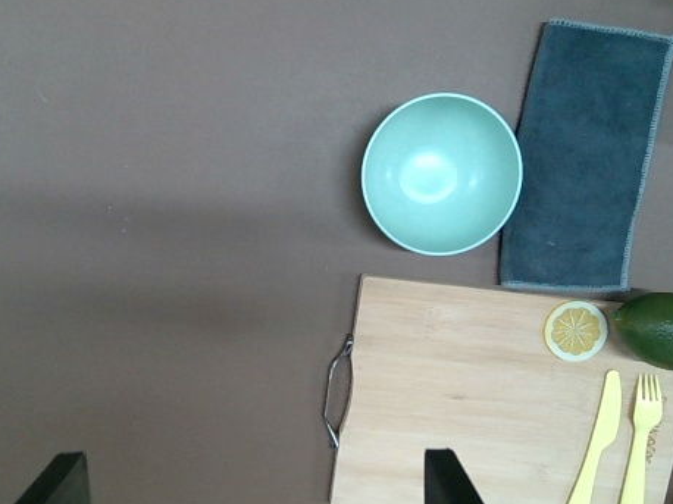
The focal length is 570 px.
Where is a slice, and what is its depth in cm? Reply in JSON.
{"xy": [575, 329], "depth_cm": 52.9}
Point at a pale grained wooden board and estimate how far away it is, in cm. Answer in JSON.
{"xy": [454, 368], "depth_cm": 53.6}
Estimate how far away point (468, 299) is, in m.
0.53
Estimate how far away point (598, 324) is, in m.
0.53
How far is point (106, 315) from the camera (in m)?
0.54
